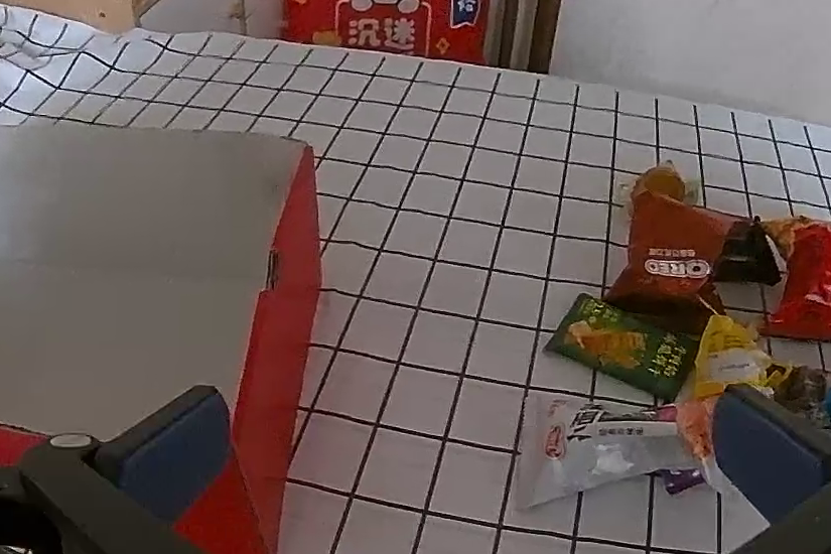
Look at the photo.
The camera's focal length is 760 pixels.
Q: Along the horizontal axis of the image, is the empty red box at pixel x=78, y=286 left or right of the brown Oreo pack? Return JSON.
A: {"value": "left"}
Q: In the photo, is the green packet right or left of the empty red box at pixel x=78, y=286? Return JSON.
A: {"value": "right"}
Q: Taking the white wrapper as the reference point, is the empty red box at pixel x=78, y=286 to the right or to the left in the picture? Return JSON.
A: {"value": "left"}
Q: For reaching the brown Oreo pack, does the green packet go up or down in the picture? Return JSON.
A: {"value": "up"}
